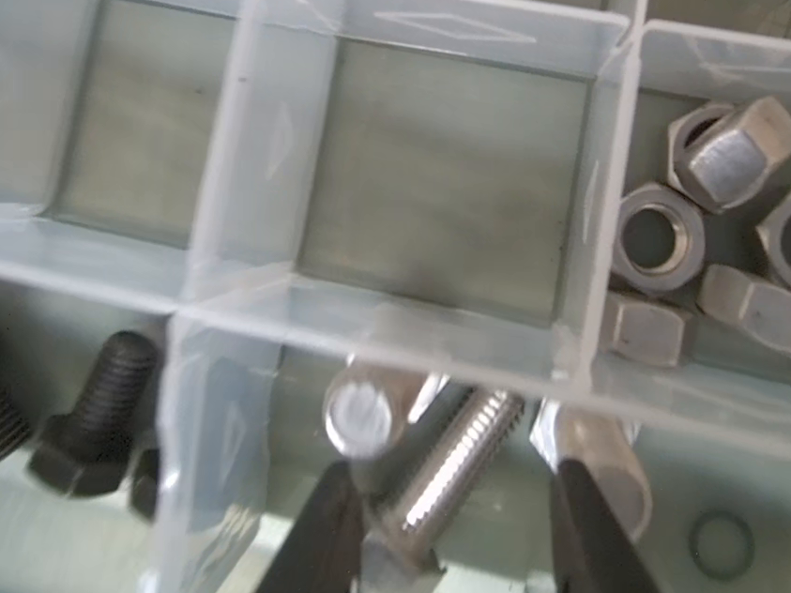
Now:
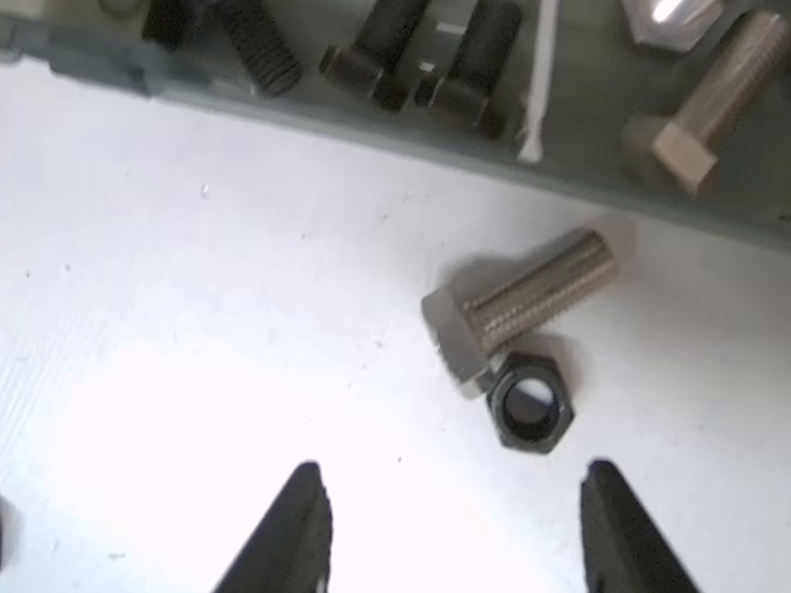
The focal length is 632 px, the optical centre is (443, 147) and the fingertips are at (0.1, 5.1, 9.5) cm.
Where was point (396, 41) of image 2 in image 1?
[112, 421]
